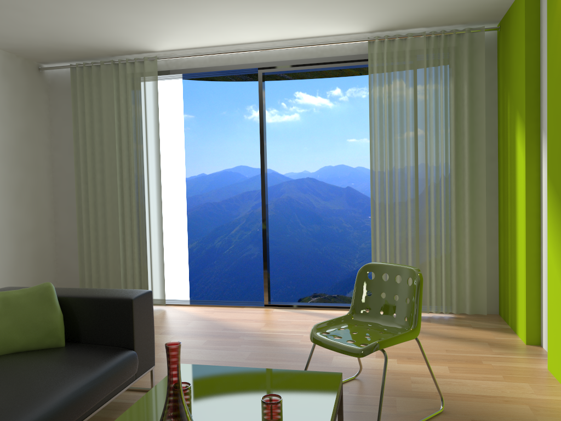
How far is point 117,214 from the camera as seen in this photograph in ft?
16.8

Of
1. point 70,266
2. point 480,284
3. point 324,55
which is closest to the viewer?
point 480,284

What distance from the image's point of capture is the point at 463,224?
4.44 meters

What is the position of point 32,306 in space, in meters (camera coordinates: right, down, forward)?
(-1.36, 0.52, 2.66)

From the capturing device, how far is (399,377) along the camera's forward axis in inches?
121

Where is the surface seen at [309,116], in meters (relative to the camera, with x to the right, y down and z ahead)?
(0.66, -2.12, 10.98)

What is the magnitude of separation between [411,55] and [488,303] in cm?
240

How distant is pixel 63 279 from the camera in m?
5.47

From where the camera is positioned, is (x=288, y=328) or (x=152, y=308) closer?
(x=152, y=308)

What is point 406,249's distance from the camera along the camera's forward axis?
4555mm

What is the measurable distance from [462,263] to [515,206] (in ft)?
2.67

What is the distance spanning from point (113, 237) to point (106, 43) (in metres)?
1.95

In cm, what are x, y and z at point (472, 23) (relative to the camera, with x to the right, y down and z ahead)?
(171, -166, 432)

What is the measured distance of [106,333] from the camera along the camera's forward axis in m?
2.76

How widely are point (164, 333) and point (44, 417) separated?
2221 millimetres

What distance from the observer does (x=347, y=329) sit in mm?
2728

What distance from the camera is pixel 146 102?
4990mm

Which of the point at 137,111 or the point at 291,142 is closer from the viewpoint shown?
the point at 137,111

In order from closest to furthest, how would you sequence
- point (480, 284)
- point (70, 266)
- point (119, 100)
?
point (480, 284) → point (119, 100) → point (70, 266)

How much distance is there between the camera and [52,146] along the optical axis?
213 inches

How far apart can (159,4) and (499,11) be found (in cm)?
275

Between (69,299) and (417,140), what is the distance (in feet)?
10.5

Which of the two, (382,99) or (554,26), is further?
(382,99)
